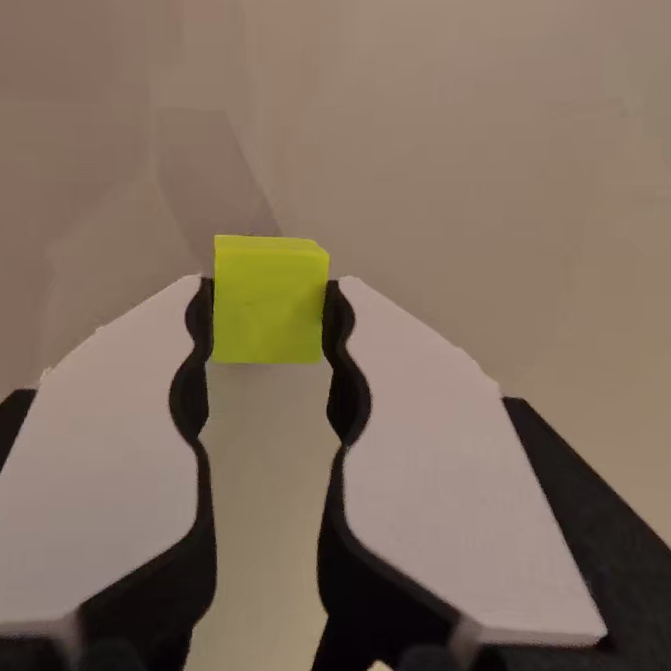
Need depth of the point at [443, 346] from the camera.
around 10.7cm
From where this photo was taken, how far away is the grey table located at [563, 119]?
around 23.9cm
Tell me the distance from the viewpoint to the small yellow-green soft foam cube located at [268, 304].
around 13.3cm
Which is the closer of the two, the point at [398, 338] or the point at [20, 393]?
the point at [20, 393]
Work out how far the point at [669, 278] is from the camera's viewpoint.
around 25.8cm
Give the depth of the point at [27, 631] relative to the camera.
around 5.8cm
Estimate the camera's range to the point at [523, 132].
around 23.8cm
